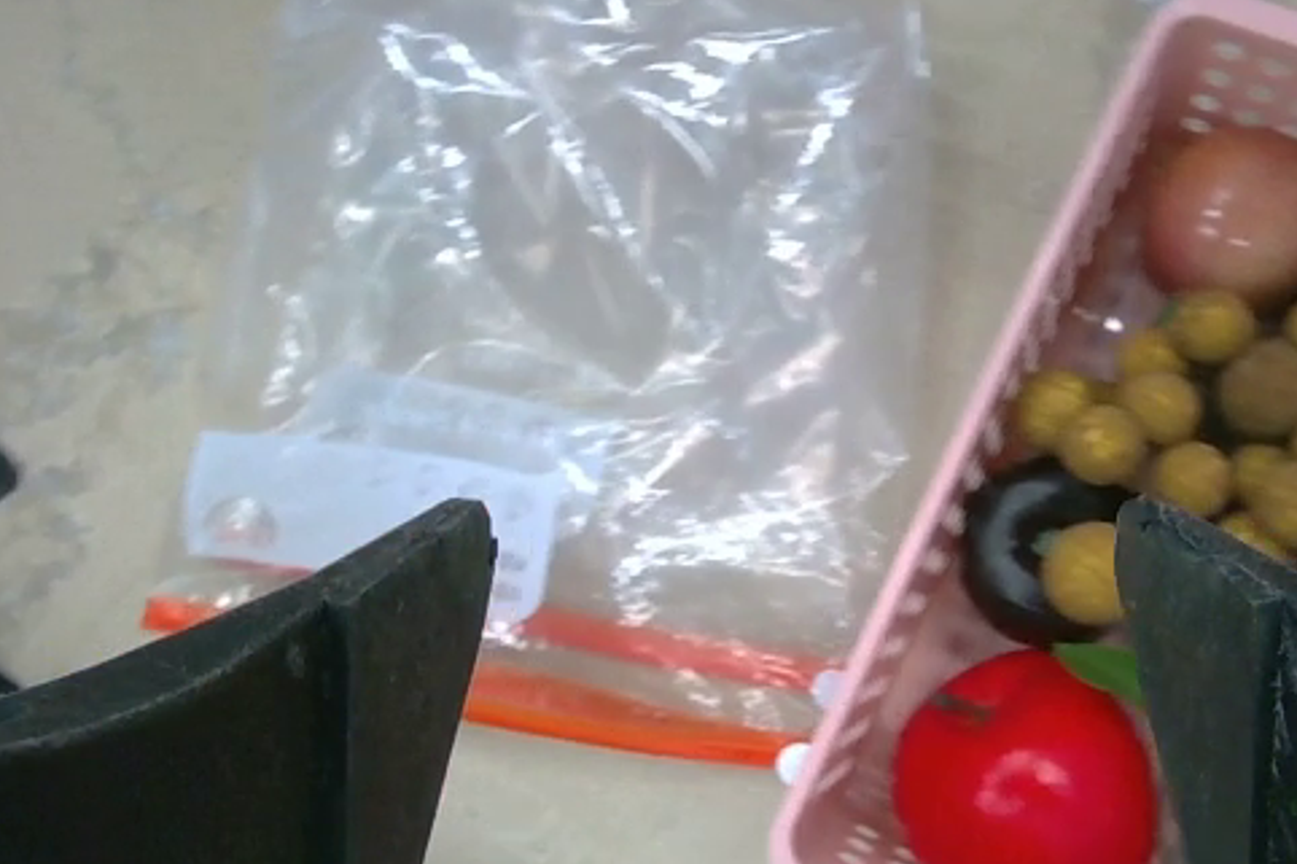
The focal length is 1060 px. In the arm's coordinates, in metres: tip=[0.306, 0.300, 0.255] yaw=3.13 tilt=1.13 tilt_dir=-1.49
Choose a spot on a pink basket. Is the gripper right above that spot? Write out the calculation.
Pink basket: pixel (1225, 57)
Going straight down, the gripper lands at: (903, 584)
Gap right in the image ≈ 0.102 m
Gap up in the image ≈ 0.161 m
Image right, in the arm's axes = (cos(yaw), sin(yaw)) = (cos(3.13), sin(3.13)) = (-1.000, 0.012)
Image up, in the arm's axes = (-sin(yaw), cos(yaw)) = (-0.012, -1.000)
Move = gap right · image right + gap up · image up = 0.102 · (-1.000, 0.012) + 0.161 · (-0.012, -1.000) = (-0.104, -0.160) m
Goal = tip + move = (0.306, 0.300) + (-0.104, -0.160) = (0.202, 0.140) m
Distance to move = √((-0.104)² + (-0.160)²) = 0.191 m
Lined up (within 0.02 m)? 0.191 ≥ 0.02, so no
